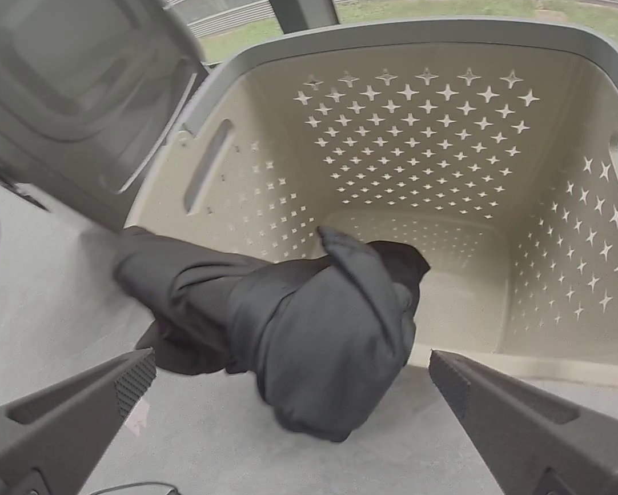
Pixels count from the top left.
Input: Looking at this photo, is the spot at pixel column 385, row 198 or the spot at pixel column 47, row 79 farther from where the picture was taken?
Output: the spot at pixel column 385, row 198
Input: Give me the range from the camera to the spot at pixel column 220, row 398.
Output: approximately 50.3 cm
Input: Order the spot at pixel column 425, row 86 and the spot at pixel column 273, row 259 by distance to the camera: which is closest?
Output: the spot at pixel column 425, row 86
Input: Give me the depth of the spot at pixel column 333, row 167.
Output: approximately 44.0 cm
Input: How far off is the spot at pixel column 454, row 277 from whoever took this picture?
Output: approximately 45.6 cm
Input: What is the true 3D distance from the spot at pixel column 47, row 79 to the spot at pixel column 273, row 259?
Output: approximately 40.9 cm
